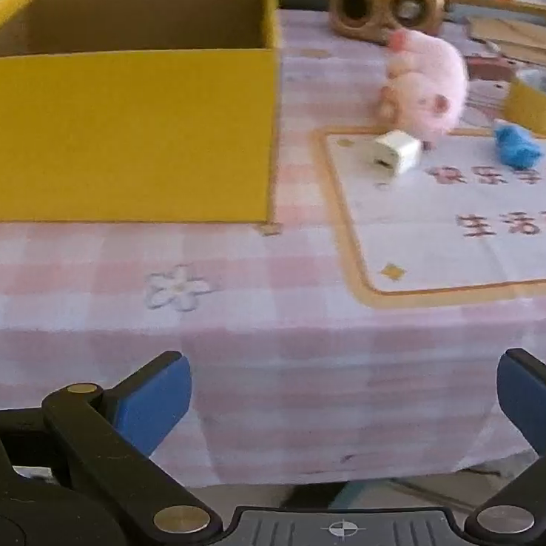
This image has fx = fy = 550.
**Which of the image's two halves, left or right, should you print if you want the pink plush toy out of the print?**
left

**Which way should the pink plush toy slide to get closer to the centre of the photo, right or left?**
left

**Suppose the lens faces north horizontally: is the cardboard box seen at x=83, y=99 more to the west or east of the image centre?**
west

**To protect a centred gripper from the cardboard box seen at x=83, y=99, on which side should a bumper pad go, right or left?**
left

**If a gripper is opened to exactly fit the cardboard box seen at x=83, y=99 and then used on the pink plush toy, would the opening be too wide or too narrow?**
too wide

